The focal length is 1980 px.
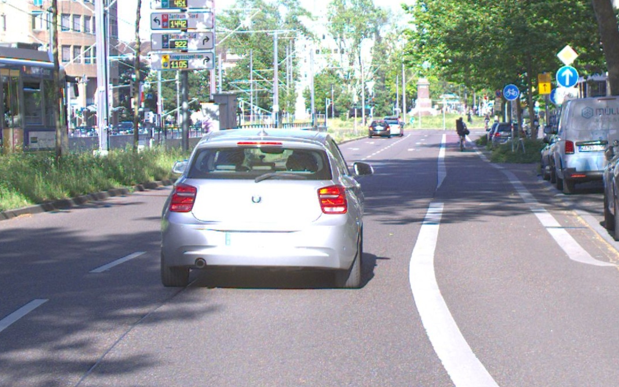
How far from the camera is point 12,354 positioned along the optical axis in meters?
12.5

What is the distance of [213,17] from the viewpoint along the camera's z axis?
5686cm

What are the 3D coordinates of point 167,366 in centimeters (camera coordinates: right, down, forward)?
(-85, 103, 1199)

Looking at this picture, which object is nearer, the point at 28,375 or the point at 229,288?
the point at 28,375

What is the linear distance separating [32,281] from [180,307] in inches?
114

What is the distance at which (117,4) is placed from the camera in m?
67.6

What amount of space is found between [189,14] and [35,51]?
23.9ft

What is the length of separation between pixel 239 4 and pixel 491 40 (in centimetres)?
2191

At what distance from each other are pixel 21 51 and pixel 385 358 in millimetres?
38114

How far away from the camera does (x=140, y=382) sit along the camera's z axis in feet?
37.4

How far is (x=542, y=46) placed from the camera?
245 feet

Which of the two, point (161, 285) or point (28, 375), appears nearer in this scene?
point (28, 375)

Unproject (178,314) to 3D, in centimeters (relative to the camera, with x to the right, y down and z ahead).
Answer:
(-100, 92, 1525)

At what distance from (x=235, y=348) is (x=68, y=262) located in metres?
7.87

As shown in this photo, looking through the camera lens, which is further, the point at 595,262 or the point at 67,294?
the point at 595,262

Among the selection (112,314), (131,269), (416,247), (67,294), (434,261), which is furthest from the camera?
(416,247)

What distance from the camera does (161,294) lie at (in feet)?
55.3

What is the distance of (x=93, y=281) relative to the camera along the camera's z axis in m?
18.2

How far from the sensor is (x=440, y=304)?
16.3 metres

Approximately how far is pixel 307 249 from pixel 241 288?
3.13 ft

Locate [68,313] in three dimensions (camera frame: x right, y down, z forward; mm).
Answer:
(-1846, 914, 15202)

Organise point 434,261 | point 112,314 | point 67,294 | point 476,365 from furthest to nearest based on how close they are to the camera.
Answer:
point 434,261
point 67,294
point 112,314
point 476,365

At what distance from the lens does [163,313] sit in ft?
50.2
